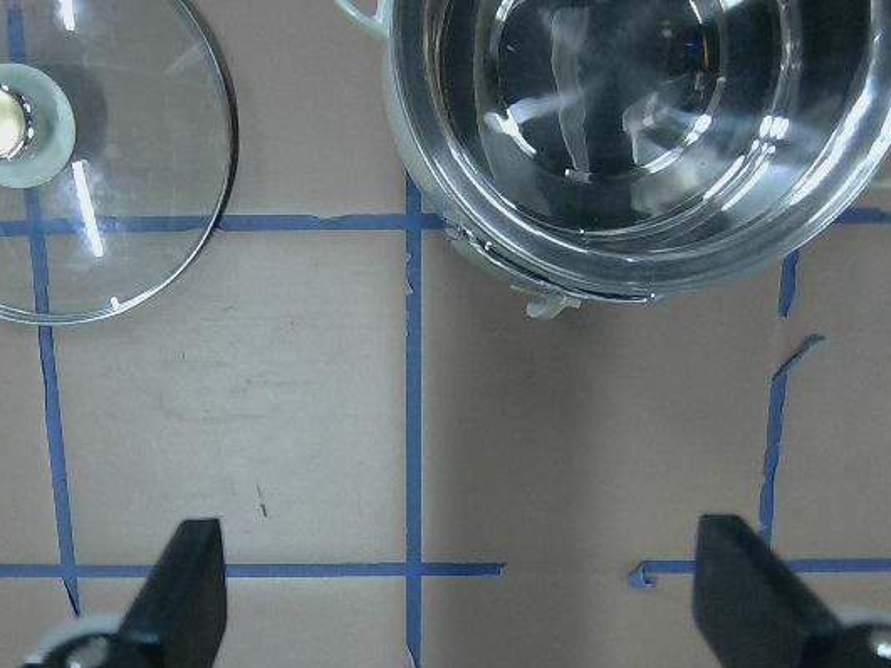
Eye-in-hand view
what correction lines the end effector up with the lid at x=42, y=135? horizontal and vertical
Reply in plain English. Correction is 21.9 centimeters to the left and 9.6 centimeters up.
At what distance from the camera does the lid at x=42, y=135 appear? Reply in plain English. Approximately 43.8 centimeters.
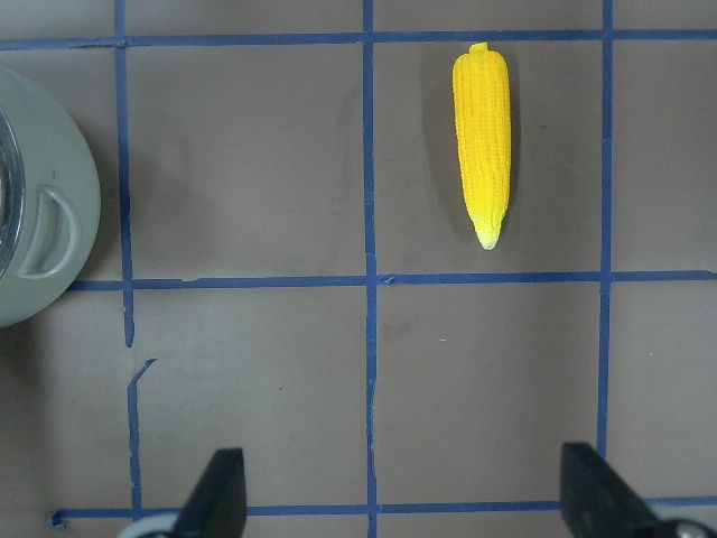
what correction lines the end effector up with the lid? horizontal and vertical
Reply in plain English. Correction is 27.2 centimeters to the left and 11.4 centimeters up.
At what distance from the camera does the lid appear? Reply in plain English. Approximately 38.3 centimeters.
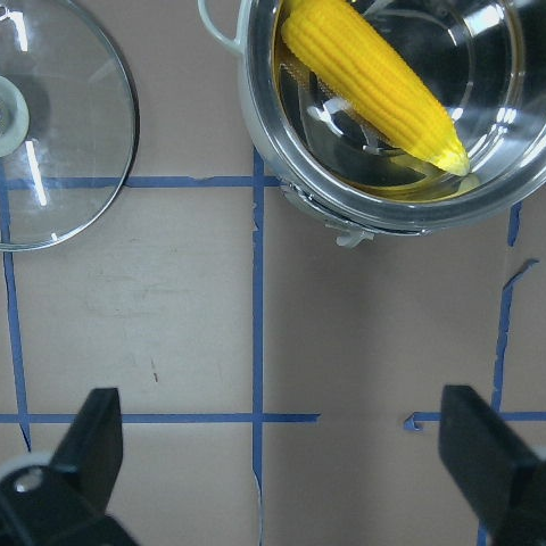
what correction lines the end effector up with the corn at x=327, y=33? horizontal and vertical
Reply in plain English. Correction is 4.3 centimeters to the right and 15.8 centimeters up.
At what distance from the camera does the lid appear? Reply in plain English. Approximately 43.6 centimeters.
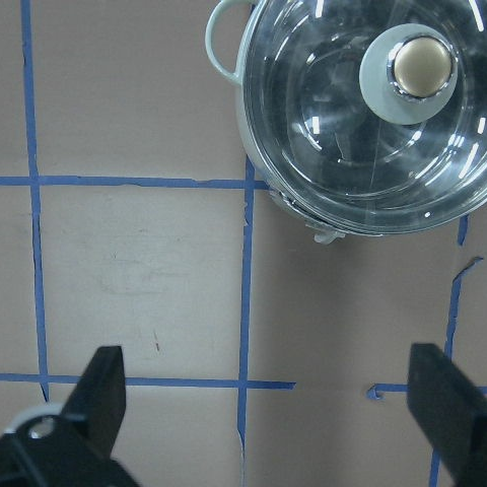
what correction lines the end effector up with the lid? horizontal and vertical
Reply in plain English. Correction is 9.9 centimeters to the right and 9.2 centimeters up.
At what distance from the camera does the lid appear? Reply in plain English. Approximately 33.3 centimeters.
